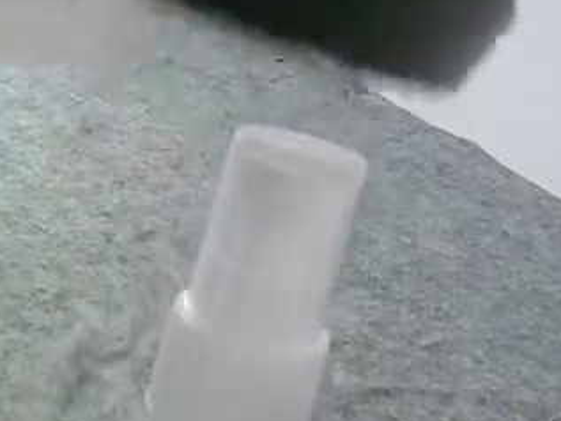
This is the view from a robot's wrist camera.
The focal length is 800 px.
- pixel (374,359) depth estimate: 31.1 centimetres
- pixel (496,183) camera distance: 44.4 centimetres
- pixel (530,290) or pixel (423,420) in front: pixel (423,420)
